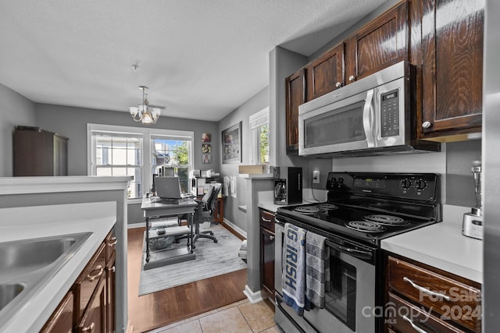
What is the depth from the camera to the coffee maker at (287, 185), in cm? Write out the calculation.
Opposite edges: (287, 166), (287, 204)
True span across the view ≈ 37.0 cm
Apparent span = 204 − 166 = 38 px
Focal length ≈ 210 px
Depth = focal length × true span ÷ apparent span = 210 × 37.0 ÷ 38 = 204.5 cm
